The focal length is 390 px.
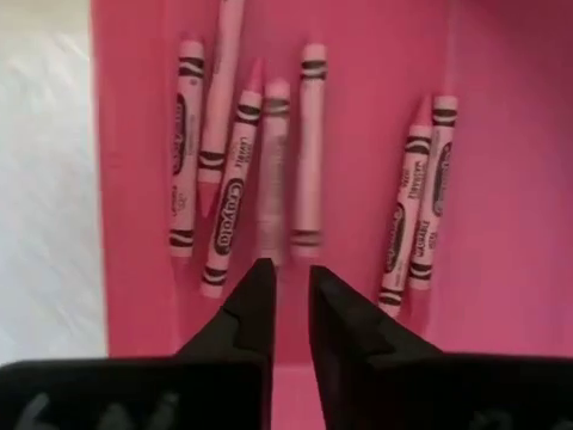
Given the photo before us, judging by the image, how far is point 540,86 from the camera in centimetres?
17.5

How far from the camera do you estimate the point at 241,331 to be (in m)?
0.07

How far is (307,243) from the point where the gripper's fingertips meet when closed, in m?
0.05

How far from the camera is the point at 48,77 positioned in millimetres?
169

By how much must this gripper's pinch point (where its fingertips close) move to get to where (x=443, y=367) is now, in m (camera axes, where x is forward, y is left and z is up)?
(-0.063, -0.017, 0.001)

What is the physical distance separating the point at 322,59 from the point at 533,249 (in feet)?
0.42

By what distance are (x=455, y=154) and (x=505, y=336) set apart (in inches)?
3.49

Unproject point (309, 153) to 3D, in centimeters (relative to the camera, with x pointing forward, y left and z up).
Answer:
(15.6, -0.9, 2.5)

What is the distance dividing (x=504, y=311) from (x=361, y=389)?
147mm

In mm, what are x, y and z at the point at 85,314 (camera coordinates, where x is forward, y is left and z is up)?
(181, 99, -49)

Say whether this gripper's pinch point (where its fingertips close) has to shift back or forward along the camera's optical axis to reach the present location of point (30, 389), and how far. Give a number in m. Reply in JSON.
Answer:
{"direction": "back", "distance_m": 0.077}

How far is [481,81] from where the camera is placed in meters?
0.17

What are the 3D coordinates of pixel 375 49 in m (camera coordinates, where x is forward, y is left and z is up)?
(0.165, -0.037, 0.069)

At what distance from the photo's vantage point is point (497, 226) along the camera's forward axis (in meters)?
0.18

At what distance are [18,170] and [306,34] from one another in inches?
5.67

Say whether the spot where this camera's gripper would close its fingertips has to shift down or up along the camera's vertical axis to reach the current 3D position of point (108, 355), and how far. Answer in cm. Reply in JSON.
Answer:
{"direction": "down", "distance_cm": 4.8}

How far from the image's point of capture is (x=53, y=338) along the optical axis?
18.0 cm

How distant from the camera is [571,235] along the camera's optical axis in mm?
187

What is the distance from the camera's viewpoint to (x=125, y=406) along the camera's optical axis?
34mm

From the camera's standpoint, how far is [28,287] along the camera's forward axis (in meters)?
0.18

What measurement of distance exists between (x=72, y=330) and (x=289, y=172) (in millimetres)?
131
